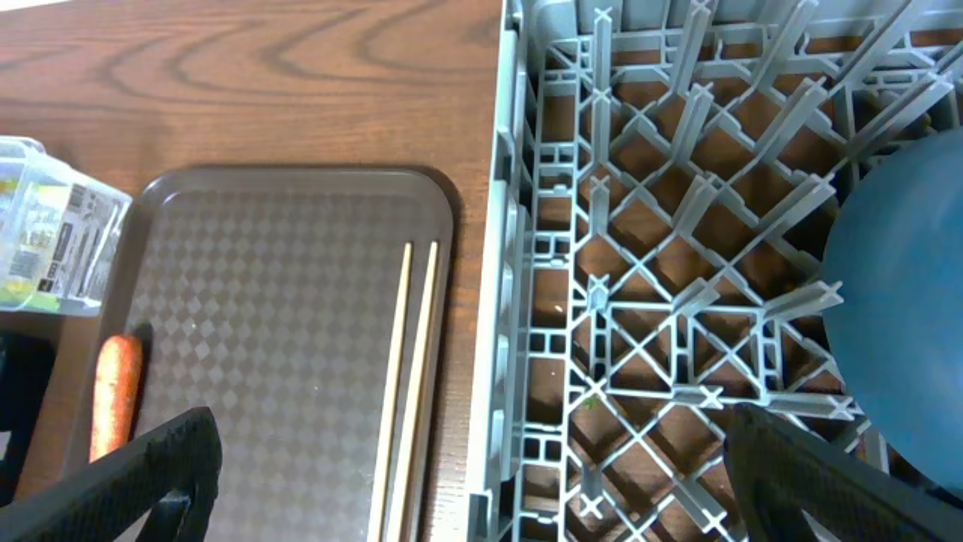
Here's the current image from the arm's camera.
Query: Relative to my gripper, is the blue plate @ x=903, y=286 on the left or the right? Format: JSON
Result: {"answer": "right"}
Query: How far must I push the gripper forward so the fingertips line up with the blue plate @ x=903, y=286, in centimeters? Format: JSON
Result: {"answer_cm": 12.5}
